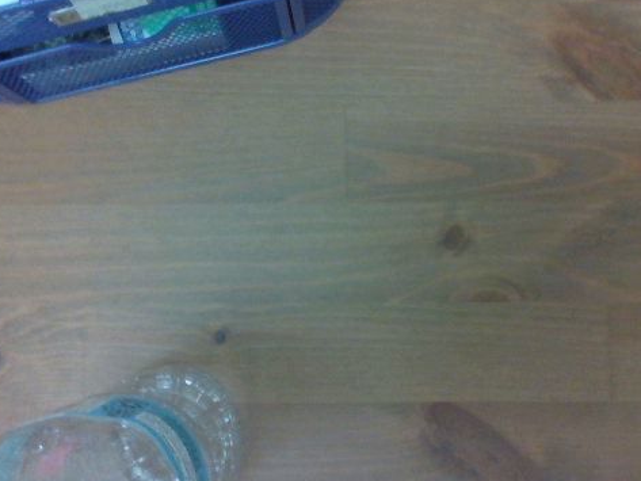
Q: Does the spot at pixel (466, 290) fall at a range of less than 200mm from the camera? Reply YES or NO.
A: NO.
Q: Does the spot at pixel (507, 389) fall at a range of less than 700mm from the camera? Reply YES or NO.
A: YES.
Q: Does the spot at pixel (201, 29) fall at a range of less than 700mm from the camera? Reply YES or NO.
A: YES.
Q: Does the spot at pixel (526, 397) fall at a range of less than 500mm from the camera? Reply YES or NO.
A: YES.
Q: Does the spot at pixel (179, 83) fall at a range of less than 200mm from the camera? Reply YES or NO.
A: NO.
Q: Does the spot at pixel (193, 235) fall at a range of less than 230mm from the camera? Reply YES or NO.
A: NO.
